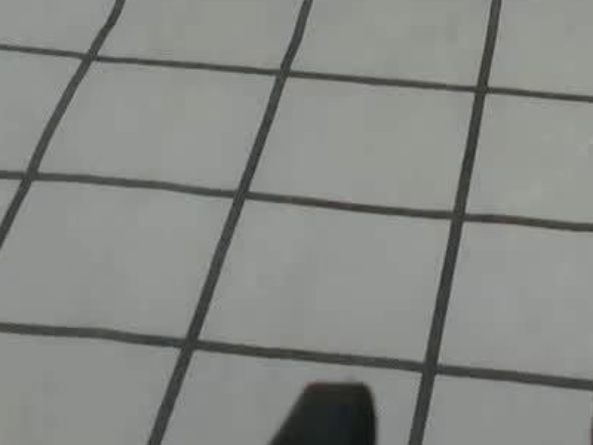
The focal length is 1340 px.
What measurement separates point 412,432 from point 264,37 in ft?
0.400

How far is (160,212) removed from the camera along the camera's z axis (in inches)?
11.95

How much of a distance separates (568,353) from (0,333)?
116 millimetres

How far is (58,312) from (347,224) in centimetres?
6.3

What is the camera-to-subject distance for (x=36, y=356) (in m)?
0.281

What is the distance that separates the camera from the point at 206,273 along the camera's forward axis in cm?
29.1

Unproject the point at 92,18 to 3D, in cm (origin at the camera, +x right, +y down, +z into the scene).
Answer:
(-5.3, -5.3, 35.1)

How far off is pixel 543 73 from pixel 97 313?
120 mm

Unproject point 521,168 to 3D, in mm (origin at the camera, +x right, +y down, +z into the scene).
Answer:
(51, -12, 301)

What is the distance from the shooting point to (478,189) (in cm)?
29.8

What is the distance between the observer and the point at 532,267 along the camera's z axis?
0.281 meters

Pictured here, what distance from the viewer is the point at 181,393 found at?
0.888 feet

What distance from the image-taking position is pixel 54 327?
0.937 feet

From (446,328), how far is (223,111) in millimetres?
84

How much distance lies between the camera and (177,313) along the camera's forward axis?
28.4 cm

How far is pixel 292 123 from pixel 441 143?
0.036 m

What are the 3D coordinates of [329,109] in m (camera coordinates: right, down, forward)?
(0.008, -0.027, 0.319)

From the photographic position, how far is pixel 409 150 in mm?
308
